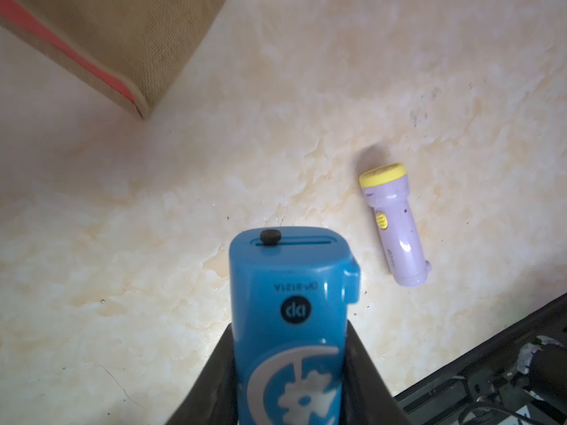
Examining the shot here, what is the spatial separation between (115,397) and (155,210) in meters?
0.176

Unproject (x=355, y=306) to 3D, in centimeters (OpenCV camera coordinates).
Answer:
(8.3, 10.1, 27.7)

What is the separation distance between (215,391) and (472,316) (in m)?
0.359

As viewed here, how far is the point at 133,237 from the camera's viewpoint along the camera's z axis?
0.234 m

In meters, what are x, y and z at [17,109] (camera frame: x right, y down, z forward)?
(-0.241, -0.087, 0.213)

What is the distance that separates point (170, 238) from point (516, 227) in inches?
16.74

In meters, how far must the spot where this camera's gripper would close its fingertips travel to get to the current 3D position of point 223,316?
0.176

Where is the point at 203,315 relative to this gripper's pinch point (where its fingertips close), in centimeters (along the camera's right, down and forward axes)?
(-8.3, 5.2, 15.2)

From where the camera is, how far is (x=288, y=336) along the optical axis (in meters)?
0.066

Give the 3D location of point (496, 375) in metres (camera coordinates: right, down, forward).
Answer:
(0.262, 0.188, 0.298)

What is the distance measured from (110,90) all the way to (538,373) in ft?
1.794

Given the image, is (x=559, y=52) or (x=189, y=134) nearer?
(x=189, y=134)

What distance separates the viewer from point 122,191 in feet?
0.756

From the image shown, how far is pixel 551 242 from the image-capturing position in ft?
1.054

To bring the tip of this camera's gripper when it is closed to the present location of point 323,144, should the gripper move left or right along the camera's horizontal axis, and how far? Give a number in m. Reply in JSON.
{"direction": "right", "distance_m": 0.044}

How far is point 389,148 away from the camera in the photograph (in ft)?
0.906

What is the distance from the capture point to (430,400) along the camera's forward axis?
0.295 m

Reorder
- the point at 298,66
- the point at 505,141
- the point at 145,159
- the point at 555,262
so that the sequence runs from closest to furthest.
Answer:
the point at 145,159, the point at 298,66, the point at 505,141, the point at 555,262

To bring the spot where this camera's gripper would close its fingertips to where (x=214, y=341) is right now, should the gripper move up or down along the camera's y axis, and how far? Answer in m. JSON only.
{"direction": "down", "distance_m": 0.079}

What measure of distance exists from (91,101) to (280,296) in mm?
269

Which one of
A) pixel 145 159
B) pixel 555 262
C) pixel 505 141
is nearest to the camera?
pixel 145 159

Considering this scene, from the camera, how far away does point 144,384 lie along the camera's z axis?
0.242 meters

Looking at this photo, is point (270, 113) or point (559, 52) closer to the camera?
point (270, 113)

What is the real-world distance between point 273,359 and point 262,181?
0.199 metres

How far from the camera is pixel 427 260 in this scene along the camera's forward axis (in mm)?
290

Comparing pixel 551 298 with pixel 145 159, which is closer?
pixel 145 159

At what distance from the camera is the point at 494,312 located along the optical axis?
309 millimetres
